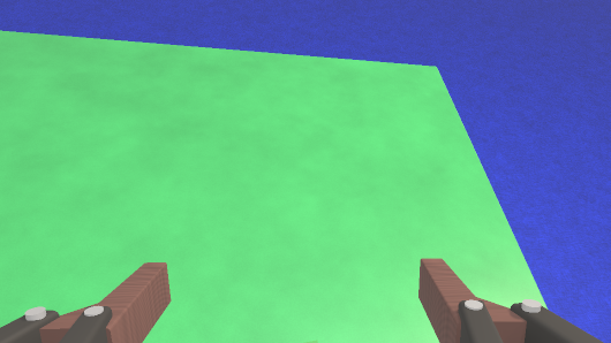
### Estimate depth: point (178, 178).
31.9 centimeters

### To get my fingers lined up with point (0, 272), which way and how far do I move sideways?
17.3 centimeters left

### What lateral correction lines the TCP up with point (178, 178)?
9.4 centimeters left

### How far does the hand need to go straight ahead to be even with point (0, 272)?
9.1 centimeters

